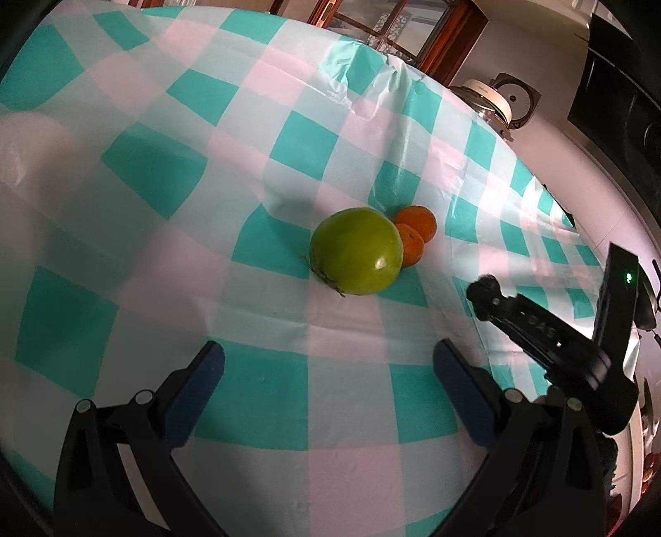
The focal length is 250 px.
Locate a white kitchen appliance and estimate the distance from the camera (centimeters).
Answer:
(495, 98), 61.2 centimeters

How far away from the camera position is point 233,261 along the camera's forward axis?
0.525 feet

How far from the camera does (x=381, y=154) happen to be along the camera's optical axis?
25.0 cm

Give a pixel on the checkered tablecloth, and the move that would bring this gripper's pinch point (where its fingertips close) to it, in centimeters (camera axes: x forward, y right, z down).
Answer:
(165,174), offset (-2.2, -8.8, -8.7)

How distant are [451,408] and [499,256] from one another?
24.1cm

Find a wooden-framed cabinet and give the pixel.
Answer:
[413,29]

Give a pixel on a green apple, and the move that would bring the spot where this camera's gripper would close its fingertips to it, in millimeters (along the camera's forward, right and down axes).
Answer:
(357, 252), offset (17, 17, -47)

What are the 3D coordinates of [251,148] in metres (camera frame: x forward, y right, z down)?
(0.197, -0.068, -0.108)

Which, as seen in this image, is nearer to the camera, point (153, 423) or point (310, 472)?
point (153, 423)

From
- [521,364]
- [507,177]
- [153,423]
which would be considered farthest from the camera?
[507,177]

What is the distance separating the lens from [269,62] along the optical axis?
0.177 m

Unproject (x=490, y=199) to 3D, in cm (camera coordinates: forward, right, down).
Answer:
(30.4, 23.3, -10.6)

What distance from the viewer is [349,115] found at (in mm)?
229

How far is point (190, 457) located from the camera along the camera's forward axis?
0.258 feet

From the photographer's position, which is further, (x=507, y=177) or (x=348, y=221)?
(x=507, y=177)

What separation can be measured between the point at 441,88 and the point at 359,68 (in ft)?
0.354

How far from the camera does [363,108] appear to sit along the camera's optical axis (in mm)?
228

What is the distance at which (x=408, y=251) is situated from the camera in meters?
0.213

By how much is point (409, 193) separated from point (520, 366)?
24.3 cm

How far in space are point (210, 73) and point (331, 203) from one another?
7.01 inches

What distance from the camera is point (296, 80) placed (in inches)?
7.67
